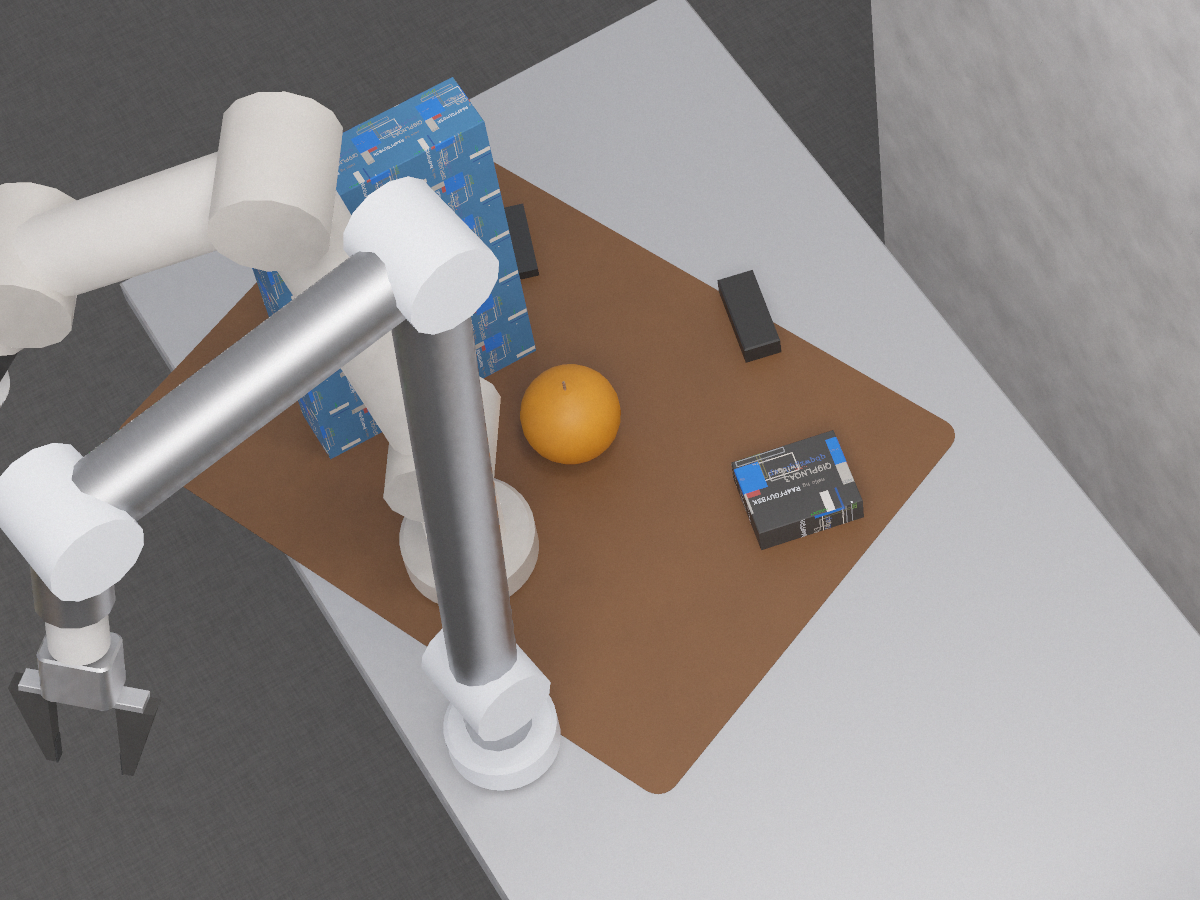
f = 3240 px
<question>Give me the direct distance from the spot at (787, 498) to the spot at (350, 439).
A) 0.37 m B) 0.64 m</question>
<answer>A) 0.37 m</answer>
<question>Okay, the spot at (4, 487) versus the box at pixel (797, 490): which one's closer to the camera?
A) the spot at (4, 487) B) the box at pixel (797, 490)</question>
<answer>A) the spot at (4, 487)</answer>
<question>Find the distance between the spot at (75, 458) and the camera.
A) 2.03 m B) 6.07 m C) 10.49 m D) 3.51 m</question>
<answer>A) 2.03 m</answer>
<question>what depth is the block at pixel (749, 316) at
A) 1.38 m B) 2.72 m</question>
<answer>B) 2.72 m</answer>
